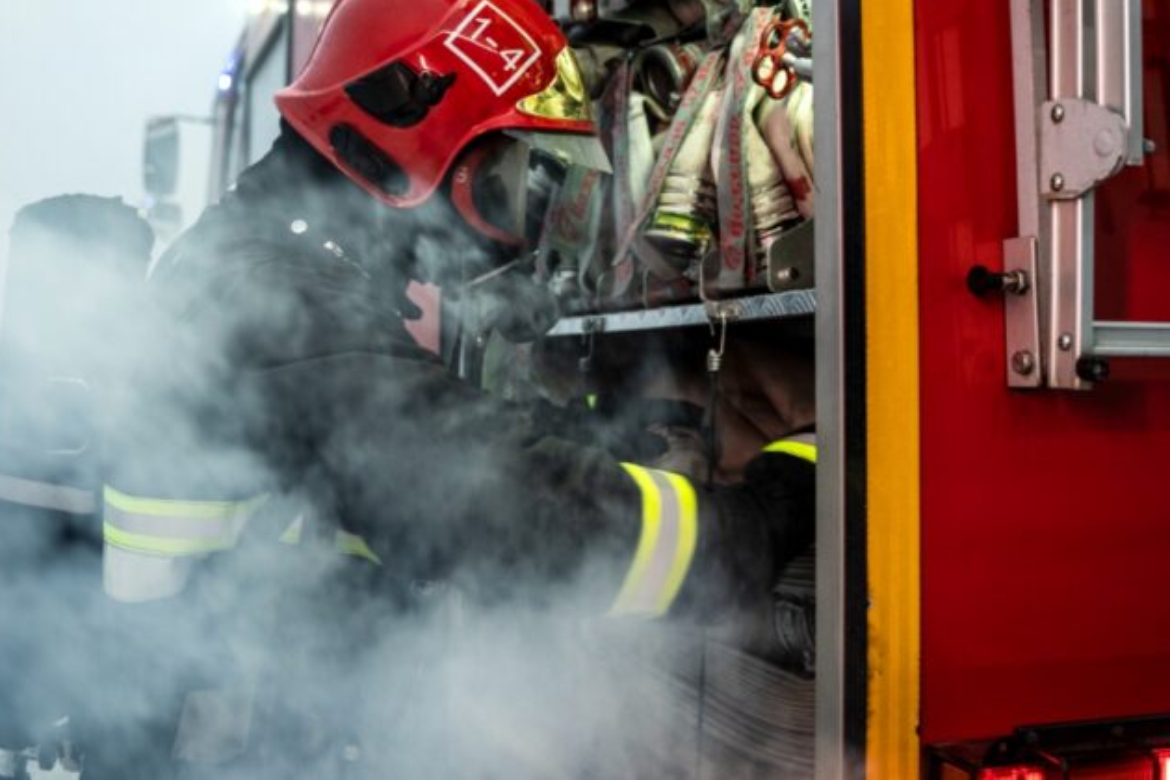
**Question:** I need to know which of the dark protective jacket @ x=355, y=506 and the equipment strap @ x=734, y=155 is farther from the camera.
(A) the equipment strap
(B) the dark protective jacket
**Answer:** A

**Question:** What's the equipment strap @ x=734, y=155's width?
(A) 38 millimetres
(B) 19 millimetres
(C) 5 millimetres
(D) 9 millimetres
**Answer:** A

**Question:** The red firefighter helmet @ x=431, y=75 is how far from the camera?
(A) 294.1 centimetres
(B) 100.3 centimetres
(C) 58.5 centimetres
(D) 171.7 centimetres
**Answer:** D

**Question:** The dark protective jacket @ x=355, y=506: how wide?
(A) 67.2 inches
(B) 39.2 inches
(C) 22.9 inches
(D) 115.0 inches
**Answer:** C

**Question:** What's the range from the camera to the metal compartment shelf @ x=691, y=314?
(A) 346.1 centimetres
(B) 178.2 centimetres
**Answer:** B

